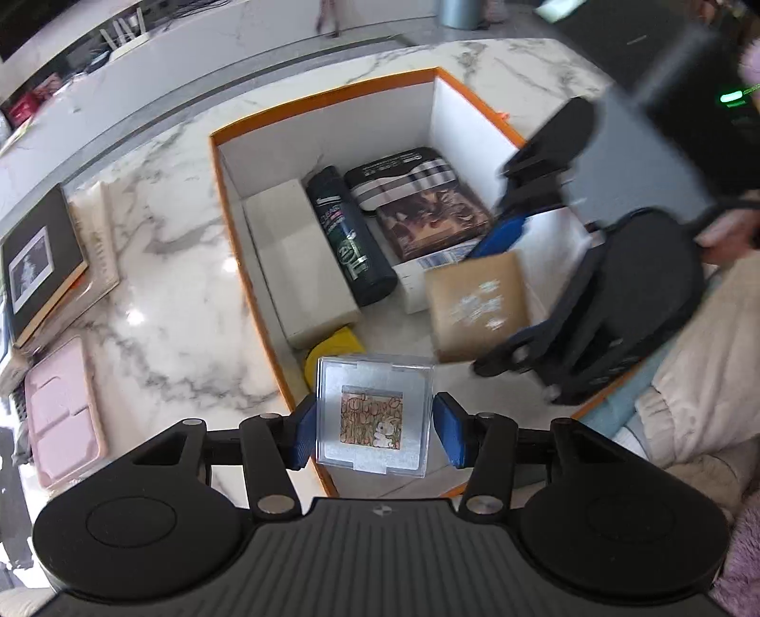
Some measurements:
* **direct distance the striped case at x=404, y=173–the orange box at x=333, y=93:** 11 centimeters
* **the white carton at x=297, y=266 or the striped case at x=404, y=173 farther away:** the striped case
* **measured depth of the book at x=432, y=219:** 30 centimeters
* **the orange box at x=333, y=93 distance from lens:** 24 centimeters
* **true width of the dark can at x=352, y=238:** 4 centimeters
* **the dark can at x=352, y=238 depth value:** 28 centimeters
